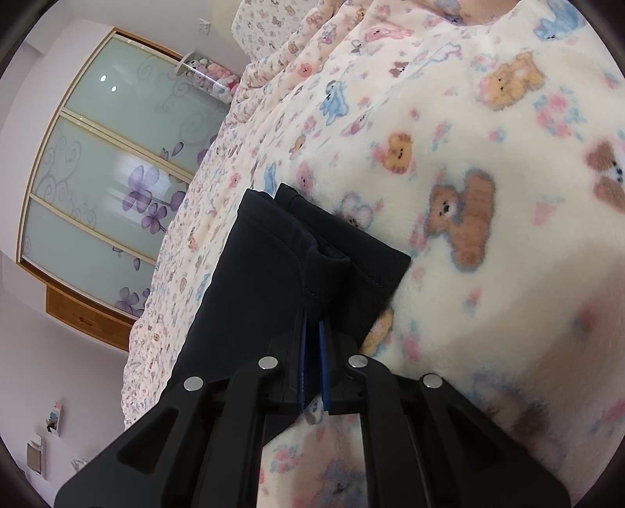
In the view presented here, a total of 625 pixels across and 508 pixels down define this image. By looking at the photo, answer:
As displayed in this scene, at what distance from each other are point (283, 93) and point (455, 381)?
0.437 metres

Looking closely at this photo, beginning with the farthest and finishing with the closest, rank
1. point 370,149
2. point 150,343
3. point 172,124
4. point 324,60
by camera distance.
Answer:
point 172,124
point 150,343
point 324,60
point 370,149

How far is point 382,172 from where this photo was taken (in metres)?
0.117

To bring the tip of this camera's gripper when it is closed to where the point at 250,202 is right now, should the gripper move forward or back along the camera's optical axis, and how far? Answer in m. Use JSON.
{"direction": "forward", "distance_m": 0.044}

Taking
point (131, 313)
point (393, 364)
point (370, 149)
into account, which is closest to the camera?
point (393, 364)

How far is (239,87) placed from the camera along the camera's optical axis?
83.5 cm

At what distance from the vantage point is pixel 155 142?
61.91 inches

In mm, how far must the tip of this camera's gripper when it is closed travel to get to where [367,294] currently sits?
39

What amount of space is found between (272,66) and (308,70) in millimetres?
370

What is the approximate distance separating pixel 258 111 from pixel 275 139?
1.071 ft

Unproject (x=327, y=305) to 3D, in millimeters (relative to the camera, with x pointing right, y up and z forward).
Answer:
(7, -24, 114)

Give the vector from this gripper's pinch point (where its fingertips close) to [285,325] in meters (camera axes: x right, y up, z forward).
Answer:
(-0.018, -0.007, 0.014)

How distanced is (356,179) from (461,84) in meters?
0.081

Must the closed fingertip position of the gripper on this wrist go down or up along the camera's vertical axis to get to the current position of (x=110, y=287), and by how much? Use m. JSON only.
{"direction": "down", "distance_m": 0.291}

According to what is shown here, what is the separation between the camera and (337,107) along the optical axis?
172 millimetres

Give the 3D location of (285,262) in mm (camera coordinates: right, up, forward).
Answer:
(-17, -5, 153)

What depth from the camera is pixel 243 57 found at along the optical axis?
3.641 ft

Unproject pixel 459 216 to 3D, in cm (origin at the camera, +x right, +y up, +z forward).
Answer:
(5.4, 1.4, 7.6)

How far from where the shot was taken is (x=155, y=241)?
1.881m

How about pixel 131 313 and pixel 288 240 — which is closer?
pixel 288 240

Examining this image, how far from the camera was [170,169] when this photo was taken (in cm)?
173.2

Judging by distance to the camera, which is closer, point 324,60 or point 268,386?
point 268,386

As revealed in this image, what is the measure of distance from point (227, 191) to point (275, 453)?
15.32 inches

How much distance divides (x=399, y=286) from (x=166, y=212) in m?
2.240

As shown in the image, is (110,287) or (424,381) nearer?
(424,381)

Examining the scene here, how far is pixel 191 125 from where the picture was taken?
1667mm

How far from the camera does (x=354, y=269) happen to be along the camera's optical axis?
113mm
